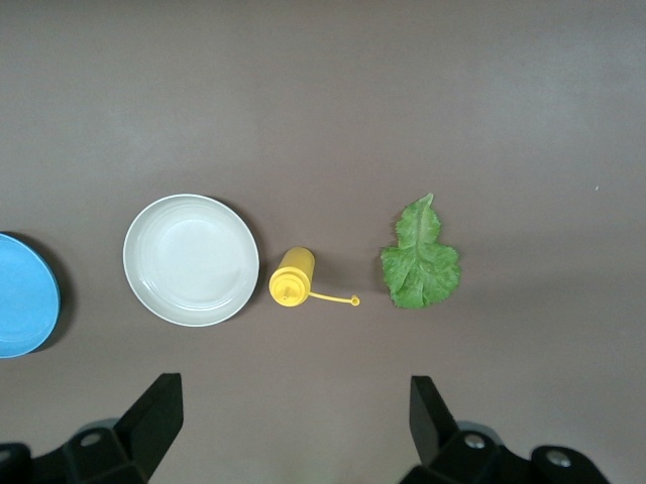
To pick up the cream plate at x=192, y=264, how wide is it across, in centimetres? 19.6
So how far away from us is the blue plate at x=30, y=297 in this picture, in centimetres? 58.4
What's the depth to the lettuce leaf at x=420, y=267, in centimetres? 57.2
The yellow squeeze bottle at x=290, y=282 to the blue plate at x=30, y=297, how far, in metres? 0.434
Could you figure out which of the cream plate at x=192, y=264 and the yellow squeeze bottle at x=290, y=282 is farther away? cream plate
